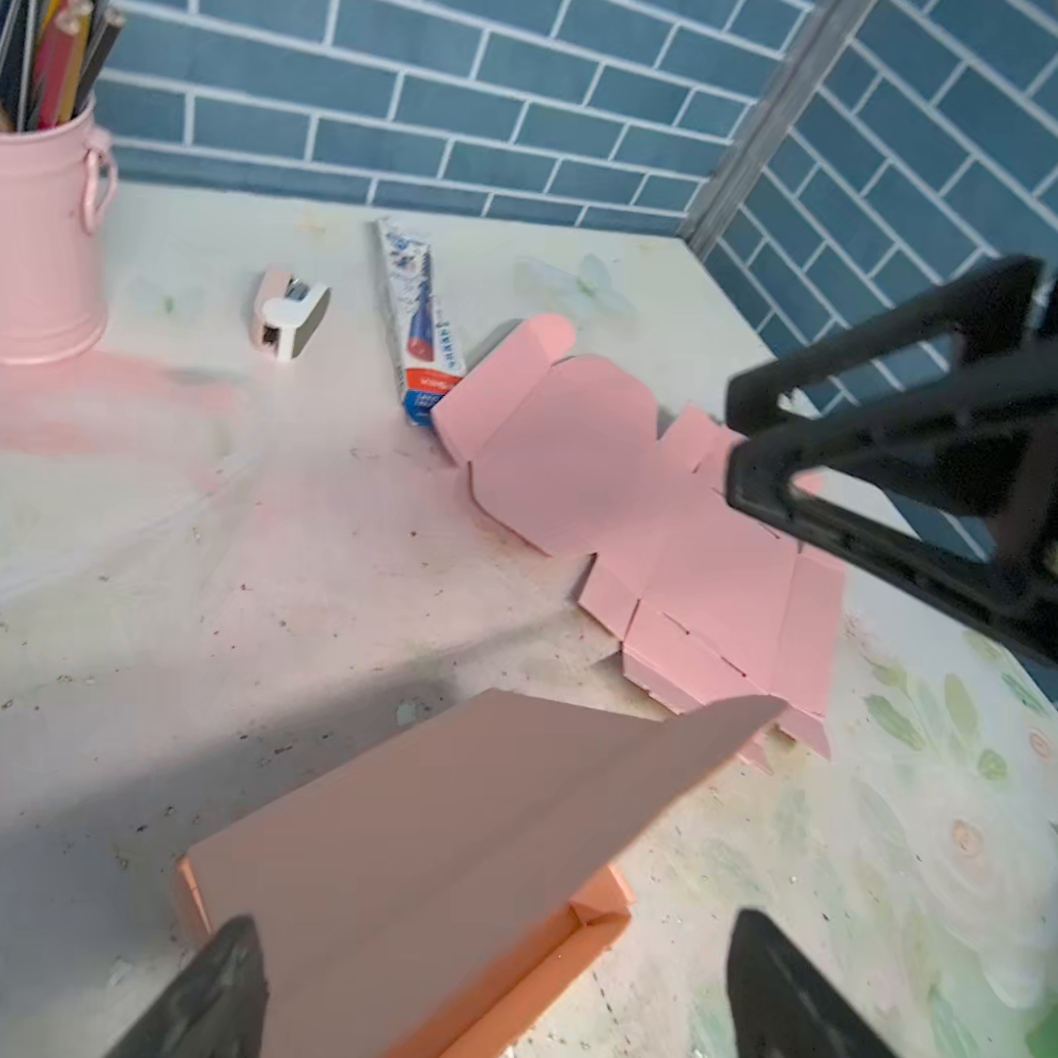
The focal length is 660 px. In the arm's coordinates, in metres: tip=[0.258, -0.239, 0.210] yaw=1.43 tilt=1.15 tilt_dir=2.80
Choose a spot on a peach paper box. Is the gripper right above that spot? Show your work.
Peach paper box: pixel (720, 602)
Spot straight below the gripper: (259, 1042)
Gap right in the picture ≈ 0.266 m
Gap up in the picture ≈ 0.239 m
Picture right, in the arm's axes = (cos(yaw), sin(yaw)) = (cos(1.43), sin(1.43)) = (0.140, 0.990)
Picture up, in the arm's axes = (-sin(yaw), cos(yaw)) = (-0.990, 0.140)
Move = gap right × picture right + gap up × picture up = 0.266 × (0.140, 0.990) + 0.239 × (-0.990, 0.140) = (-0.199, 0.297) m
Goal = tip + move = (0.258, -0.239) + (-0.199, 0.297) = (0.059, 0.058) m
Length of the move = √((-0.199)² + 0.297²) = 0.358 m
Lined up (within 0.02 m)? 0.358 ≥ 0.02, so no
